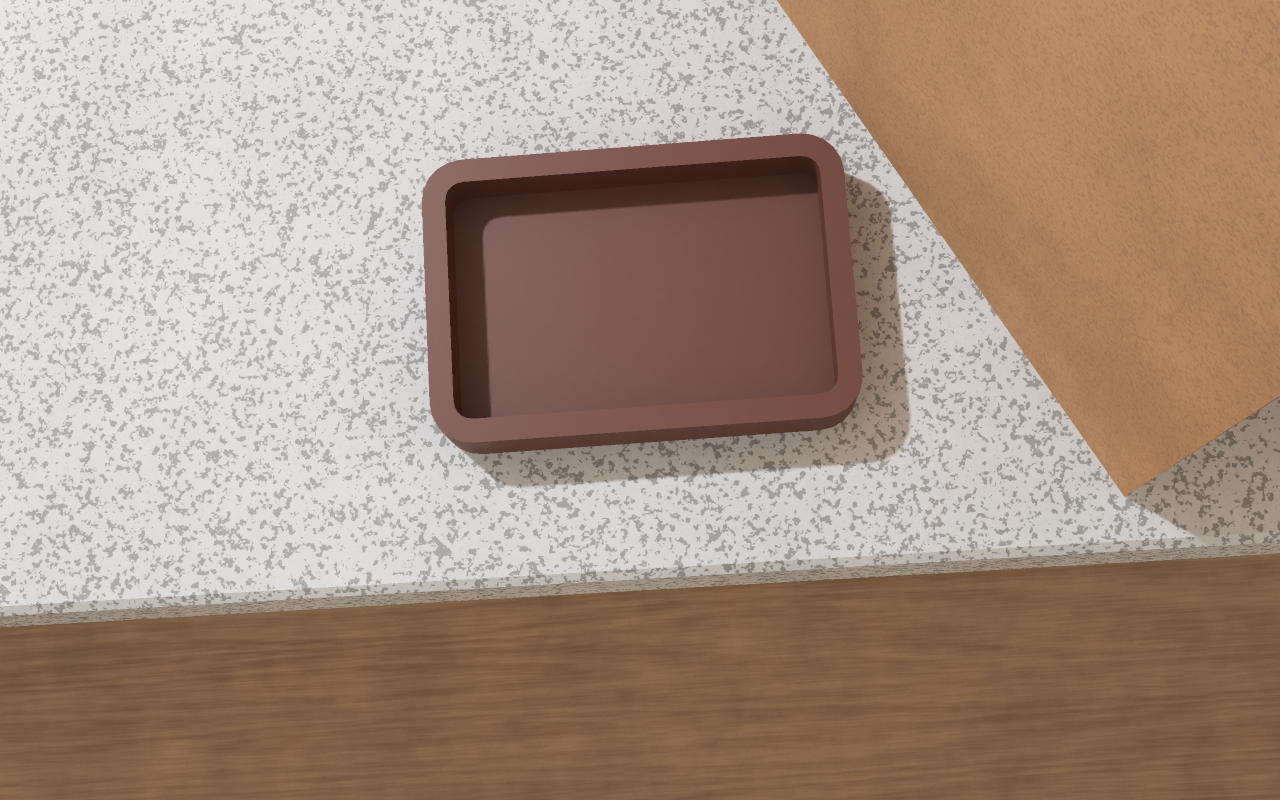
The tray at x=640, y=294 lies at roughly 15.3 inches from the camera.
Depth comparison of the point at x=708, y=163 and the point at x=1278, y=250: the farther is the point at x=708, y=163.
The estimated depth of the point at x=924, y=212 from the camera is 15.4 inches.
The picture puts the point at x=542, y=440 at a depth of 14.8 inches.
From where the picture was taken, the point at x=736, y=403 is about 14.6 inches away.
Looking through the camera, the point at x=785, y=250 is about 15.3 inches away.
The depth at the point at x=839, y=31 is 14.7 inches.
